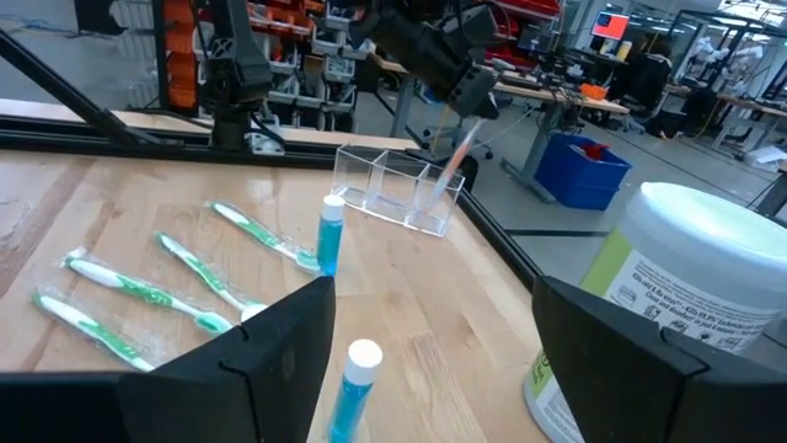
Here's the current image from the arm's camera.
How far to the left or right of where the gripper is pointing is the tiny teal white-capped tube @ column 364, row 355?
Left: 0.031m

Give the up/down error between the gripper's forward axis and the tiny teal white-capped tube @ column 364, row 355, measured in the wrist camera view.
Down: 0.113m

How far is the tiny teal white-capped tube @ column 364, row 355 from where the picture was taken?
0.253m

